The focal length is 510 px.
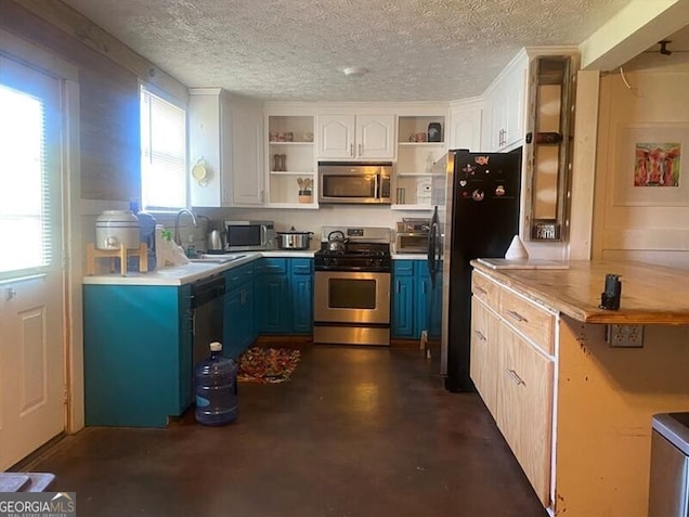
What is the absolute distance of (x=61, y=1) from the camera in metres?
2.57

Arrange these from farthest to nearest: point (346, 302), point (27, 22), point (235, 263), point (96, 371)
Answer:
point (346, 302) > point (235, 263) > point (96, 371) > point (27, 22)

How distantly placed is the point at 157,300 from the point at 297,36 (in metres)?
1.78

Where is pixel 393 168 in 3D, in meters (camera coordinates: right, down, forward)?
(0.49, -0.90, 5.04)

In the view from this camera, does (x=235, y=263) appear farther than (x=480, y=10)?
Yes

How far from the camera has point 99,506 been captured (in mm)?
2118

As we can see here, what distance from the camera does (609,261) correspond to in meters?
3.30

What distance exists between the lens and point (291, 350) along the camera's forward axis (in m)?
4.57

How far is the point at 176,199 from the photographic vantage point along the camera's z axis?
14.1 feet

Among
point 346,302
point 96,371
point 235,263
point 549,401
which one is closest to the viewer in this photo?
point 549,401

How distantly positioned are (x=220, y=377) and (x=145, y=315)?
56 centimetres

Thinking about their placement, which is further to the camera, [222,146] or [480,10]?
[222,146]

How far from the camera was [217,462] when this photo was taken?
252 centimetres

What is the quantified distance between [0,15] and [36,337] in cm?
148

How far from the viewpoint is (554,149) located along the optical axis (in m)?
3.37

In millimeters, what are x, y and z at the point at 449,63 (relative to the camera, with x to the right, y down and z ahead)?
(749, -1397, 3620)

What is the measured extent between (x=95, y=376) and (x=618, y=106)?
3677 millimetres

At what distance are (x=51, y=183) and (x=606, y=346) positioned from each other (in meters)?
2.67

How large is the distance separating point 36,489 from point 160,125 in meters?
3.42

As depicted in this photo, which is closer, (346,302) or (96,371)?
(96,371)

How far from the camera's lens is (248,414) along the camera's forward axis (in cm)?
312

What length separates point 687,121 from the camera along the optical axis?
11.0ft

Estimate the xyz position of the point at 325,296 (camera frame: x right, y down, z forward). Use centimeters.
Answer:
(-18, 36, 477)
